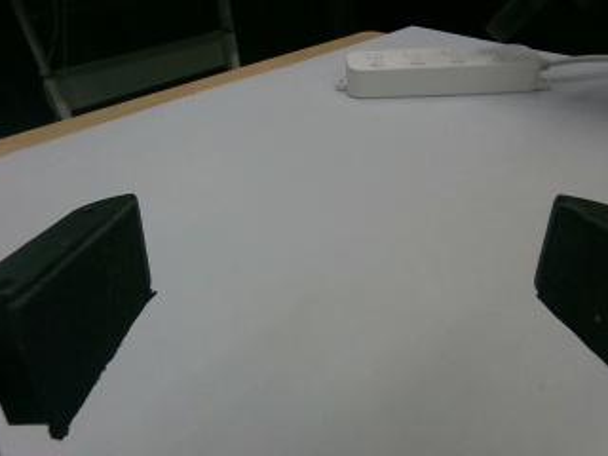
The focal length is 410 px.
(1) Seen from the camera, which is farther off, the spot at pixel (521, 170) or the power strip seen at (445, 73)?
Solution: Looks like the power strip seen at (445, 73).
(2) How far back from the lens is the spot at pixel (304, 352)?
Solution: It's 20.4 centimeters away.
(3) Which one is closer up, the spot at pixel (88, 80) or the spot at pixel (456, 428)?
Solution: Pretty sure it's the spot at pixel (456, 428).
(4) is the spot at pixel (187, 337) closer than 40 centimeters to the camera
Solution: yes
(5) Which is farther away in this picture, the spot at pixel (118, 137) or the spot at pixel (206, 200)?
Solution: The spot at pixel (118, 137) is the farther one.
